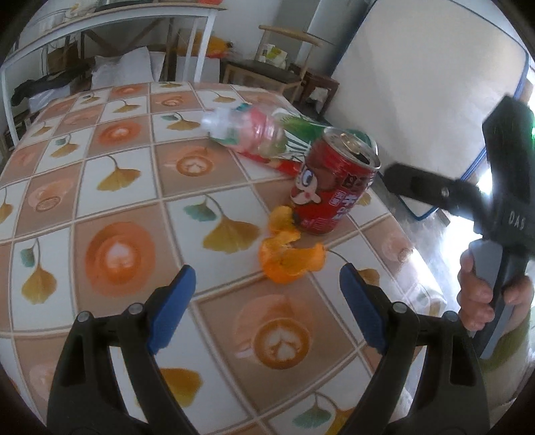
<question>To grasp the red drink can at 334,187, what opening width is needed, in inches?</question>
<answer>approximately 2.3 in</answer>
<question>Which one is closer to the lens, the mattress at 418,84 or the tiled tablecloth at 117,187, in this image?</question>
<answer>the tiled tablecloth</answer>
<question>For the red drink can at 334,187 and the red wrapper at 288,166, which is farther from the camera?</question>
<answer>the red wrapper</answer>
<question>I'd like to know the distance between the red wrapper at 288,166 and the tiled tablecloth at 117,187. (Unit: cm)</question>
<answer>approximately 20.4 cm</answer>
